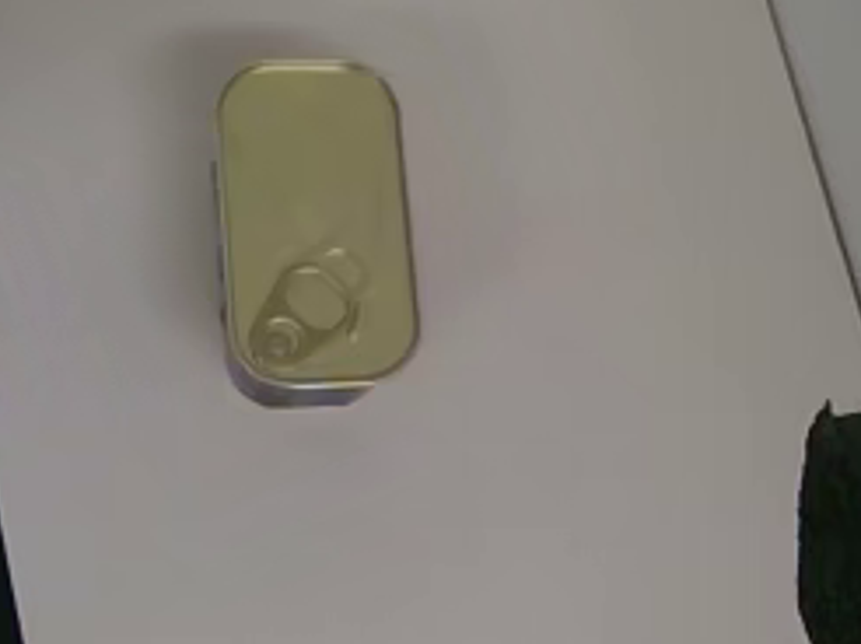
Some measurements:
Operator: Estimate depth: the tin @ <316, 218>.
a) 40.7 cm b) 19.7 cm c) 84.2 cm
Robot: a
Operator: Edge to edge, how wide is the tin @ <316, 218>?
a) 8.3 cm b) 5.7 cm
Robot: b
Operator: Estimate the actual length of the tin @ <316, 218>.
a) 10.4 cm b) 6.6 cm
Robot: a
